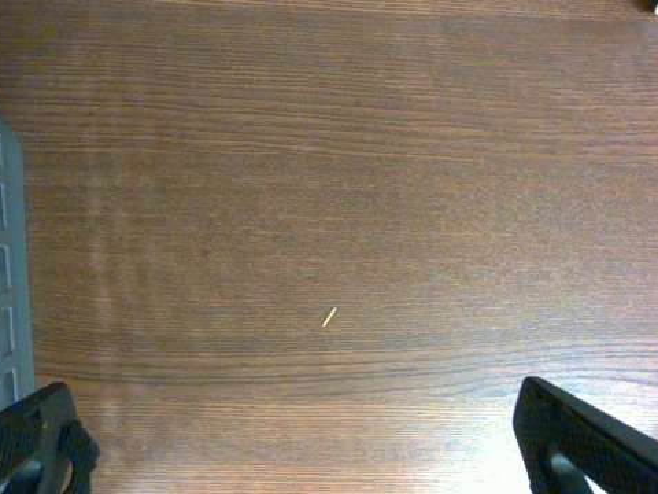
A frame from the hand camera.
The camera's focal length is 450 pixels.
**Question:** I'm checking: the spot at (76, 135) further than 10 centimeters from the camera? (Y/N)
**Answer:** Y

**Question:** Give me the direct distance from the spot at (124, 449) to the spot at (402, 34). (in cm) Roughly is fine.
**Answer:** around 36 centimeters

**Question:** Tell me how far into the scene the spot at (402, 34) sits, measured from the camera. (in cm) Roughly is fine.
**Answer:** around 33 centimeters

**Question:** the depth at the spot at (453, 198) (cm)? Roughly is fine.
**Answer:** around 33 centimeters

